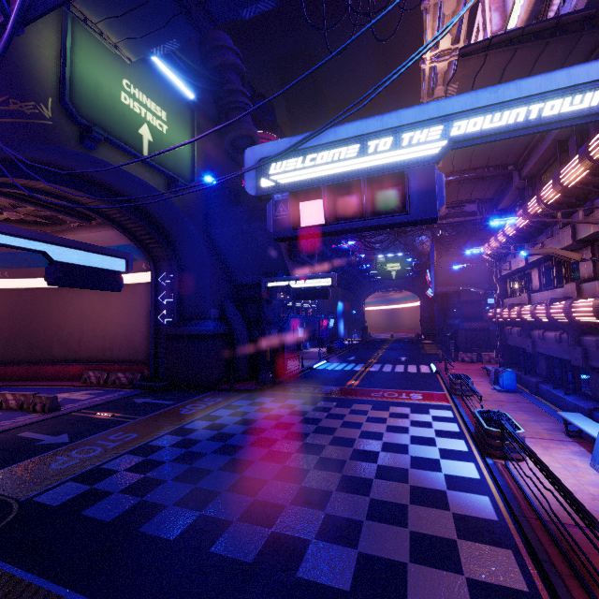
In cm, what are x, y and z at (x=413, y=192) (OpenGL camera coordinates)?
(159, 150, -419)

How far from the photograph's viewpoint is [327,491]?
7.75 meters

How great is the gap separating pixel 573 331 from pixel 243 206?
18225 mm

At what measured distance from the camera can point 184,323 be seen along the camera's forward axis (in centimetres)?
2125

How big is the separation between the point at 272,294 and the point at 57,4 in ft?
65.7

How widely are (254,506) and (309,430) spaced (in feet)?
16.7

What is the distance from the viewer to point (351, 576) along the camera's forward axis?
5.19 m

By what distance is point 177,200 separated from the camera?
1839 cm

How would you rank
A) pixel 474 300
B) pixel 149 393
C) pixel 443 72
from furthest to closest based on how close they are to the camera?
pixel 474 300 → pixel 443 72 → pixel 149 393

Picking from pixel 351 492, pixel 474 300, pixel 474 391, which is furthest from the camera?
pixel 474 300

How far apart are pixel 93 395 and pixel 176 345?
5.69m

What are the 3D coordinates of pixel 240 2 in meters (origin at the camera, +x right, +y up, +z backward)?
(-2.13, 10.64, -10.72)

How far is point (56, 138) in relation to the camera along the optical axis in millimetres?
12117

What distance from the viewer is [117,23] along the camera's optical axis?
11.4 meters

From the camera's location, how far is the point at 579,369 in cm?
1298

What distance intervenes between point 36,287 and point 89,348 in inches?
281

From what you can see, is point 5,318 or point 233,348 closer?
point 233,348

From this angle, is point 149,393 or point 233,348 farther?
point 233,348

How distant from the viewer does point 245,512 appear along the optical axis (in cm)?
699

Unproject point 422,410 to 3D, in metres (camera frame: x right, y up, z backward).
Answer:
(5.92, -5.33, -14.40)

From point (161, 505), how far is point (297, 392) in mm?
11716

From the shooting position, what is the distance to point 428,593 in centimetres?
482

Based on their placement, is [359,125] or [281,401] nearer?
[359,125]
